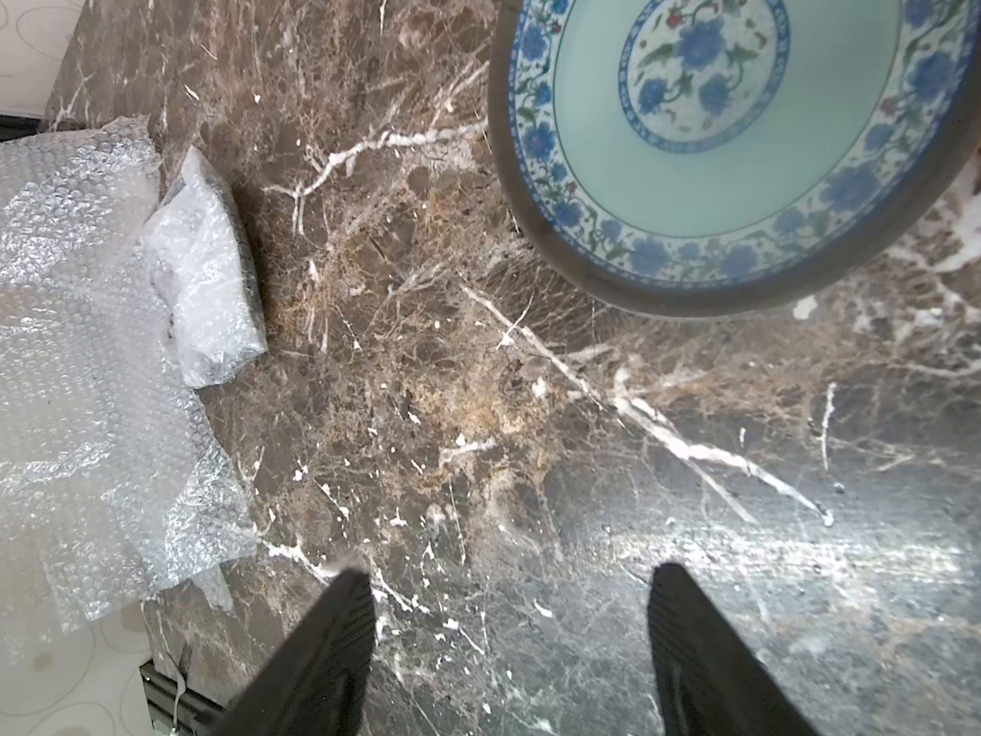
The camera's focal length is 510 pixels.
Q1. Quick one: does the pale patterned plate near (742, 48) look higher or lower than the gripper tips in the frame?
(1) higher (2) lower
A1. 1

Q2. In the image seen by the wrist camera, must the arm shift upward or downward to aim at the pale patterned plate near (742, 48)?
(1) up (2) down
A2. 1

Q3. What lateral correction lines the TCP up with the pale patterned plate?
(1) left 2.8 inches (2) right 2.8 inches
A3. 2

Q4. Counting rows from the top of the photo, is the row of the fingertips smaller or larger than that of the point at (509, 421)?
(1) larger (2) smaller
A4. 1

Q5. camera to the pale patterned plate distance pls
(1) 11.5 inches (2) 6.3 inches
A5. 2

